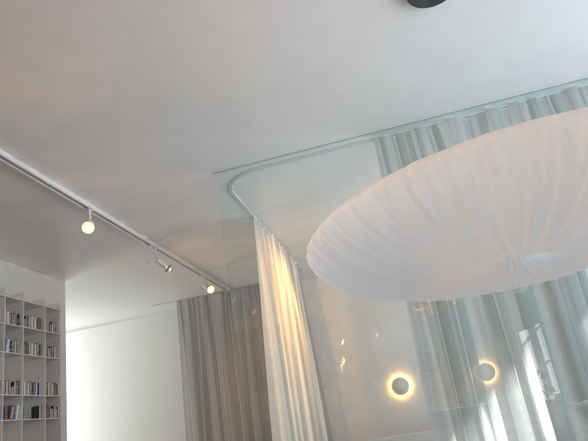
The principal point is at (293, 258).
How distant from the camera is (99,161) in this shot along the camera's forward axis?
3.20m

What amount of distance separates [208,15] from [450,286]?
5.07ft

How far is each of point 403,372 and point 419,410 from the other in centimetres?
22

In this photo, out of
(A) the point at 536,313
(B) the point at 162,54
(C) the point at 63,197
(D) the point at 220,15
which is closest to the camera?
(D) the point at 220,15

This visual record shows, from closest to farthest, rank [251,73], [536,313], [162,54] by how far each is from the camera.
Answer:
[162,54] → [251,73] → [536,313]

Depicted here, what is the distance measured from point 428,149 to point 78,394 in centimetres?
591

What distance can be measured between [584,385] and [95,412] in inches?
239

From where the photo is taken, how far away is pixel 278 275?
10.6 feet

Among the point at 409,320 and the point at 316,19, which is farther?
the point at 409,320

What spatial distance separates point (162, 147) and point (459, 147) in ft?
7.59

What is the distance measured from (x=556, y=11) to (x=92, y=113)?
245cm

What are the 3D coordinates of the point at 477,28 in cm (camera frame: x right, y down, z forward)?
(92, -116, 256)

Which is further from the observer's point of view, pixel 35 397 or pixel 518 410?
pixel 35 397

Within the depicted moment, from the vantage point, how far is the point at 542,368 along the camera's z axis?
2.75 metres

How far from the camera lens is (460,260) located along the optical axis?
5.18 ft

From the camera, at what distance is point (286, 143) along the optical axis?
3331 millimetres

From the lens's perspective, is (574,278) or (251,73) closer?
(251,73)

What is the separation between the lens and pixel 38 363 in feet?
14.4

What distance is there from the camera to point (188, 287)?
6.16 metres

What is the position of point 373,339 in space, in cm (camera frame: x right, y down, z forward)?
(47, 48, 300)

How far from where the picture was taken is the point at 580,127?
45.9 inches

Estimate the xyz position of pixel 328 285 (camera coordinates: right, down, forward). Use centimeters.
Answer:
(21, 16, 315)

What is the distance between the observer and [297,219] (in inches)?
131
